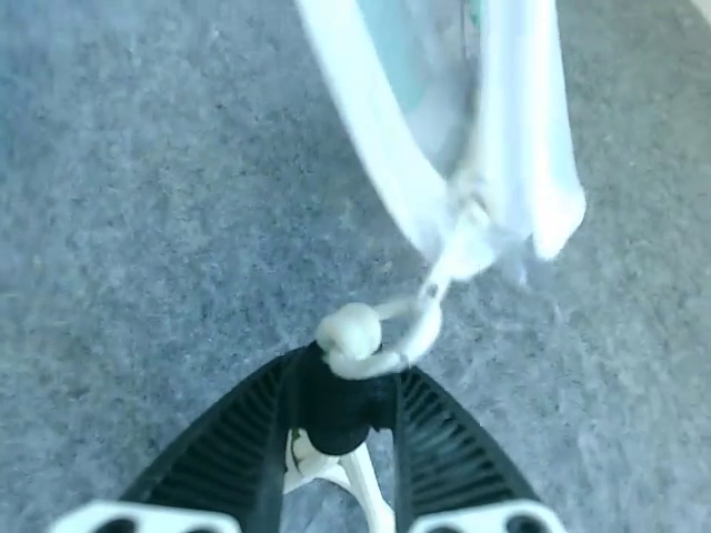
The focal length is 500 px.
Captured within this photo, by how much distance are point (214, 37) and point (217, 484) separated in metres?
0.211

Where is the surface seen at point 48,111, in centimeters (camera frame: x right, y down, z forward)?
(-12.4, -6.0, 19.4)

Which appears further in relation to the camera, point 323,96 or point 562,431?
point 323,96

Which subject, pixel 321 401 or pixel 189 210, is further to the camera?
pixel 189 210

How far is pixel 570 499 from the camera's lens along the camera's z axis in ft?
0.648

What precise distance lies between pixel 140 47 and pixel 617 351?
9.95 inches

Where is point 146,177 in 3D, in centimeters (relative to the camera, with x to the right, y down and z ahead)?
(-8.7, -3.5, 19.6)

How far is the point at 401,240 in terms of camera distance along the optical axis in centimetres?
22.0

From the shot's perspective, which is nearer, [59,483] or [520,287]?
[59,483]

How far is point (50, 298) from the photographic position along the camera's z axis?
0.169 m

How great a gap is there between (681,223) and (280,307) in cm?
23.1

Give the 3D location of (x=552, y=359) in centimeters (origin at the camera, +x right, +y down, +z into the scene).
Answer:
(8.1, 4.1, 22.0)

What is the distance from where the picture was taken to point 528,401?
0.208 meters

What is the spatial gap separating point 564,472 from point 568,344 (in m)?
0.054

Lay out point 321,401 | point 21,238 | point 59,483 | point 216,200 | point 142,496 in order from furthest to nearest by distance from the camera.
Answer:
point 216,200 > point 21,238 > point 59,483 > point 321,401 > point 142,496

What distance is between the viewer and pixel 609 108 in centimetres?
30.2

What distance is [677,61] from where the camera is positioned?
1.145 feet

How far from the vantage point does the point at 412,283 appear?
213 mm

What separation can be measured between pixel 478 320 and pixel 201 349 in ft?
0.372

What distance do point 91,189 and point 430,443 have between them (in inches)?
6.33

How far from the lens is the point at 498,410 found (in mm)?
203

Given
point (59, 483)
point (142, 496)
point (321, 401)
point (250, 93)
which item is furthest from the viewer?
point (250, 93)

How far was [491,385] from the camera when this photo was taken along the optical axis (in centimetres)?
20.6
